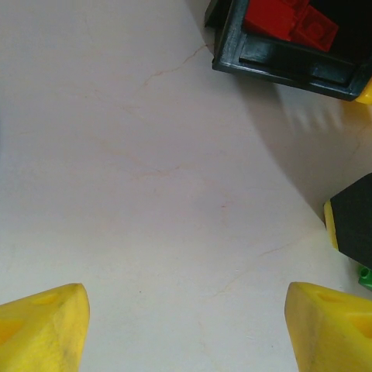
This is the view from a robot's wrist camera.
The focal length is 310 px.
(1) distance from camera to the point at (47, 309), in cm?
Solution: Roughly 7.4 cm.
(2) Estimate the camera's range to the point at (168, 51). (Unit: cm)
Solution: 23.1 cm, roughly.
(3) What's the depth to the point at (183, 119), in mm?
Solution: Roughly 222 mm.
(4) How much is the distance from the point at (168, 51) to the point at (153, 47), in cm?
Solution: roughly 1.2 cm
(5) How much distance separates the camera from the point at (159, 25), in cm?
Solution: 23.3 cm, roughly.
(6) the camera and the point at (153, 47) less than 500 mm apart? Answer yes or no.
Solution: yes
